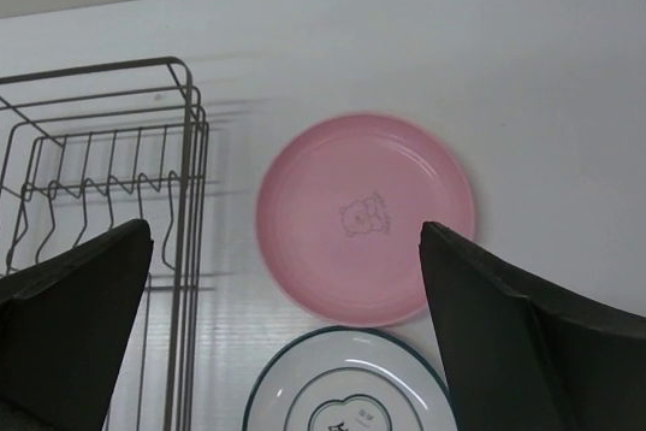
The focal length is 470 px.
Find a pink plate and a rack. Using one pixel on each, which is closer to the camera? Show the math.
Pink plate: pixel (348, 195), depth ≈ 45.9 cm
Rack: pixel (63, 155), depth ≈ 54.3 cm
Depths: 45.9 < 54.3
Closer to the camera: pink plate
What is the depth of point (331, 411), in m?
0.40
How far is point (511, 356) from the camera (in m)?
0.08
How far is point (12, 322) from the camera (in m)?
0.08
